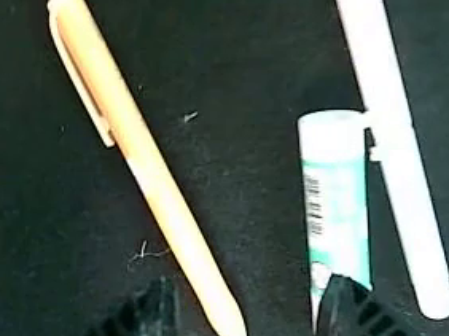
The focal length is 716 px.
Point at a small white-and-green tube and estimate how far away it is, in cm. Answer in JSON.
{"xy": [336, 225], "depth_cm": 23.7}
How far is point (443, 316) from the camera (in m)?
0.271
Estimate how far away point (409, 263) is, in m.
0.261
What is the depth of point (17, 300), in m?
0.251
